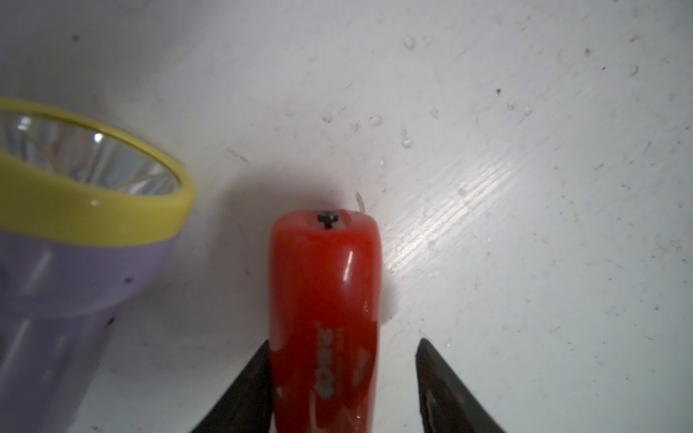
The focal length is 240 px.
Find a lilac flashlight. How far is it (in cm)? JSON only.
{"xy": [74, 262], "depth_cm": 4.9}
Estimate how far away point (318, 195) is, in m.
0.093
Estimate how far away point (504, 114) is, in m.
0.096
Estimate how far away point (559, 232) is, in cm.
11.2
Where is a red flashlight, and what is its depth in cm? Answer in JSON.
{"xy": [325, 285], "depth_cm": 6.7}
